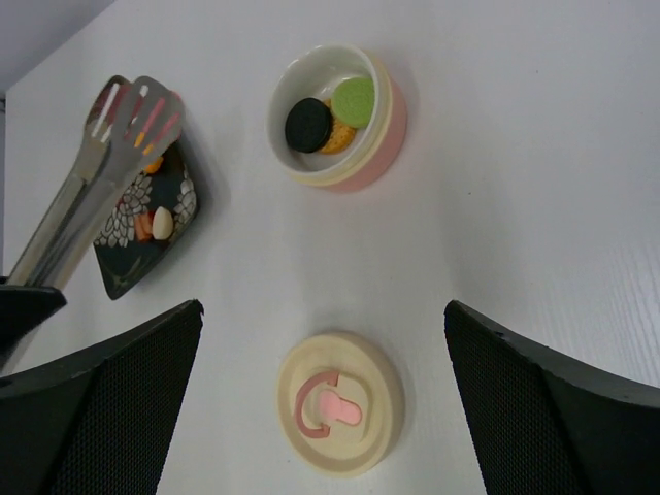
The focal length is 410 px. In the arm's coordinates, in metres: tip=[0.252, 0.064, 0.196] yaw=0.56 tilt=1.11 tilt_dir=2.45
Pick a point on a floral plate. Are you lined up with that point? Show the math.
Floral plate: at (127, 260)
Spot straight below the gripper: (451, 307)
Error right in the image: about -0.394 m
Error up in the image: about 0.056 m
Image right, in the arm's axes = (cos(yaw), sin(yaw)) = (cos(0.56), sin(0.56)) = (0.847, 0.531)
Image up, in the arm's axes = (-sin(yaw), cos(yaw)) = (-0.531, 0.847)
Move = error right * image right + error up * image up = -0.394 * (0.847, 0.531) + 0.056 * (-0.531, 0.847) = (-0.363, -0.162) m
Target = tip + move = (0.252, 0.064) + (-0.363, -0.162) = (-0.111, -0.098) m
Distance to move = sqrt((-0.363)^2 + (-0.162)^2) = 0.398 m
Lined up (within 0.02 m)? 0.398 >= 0.02, so no
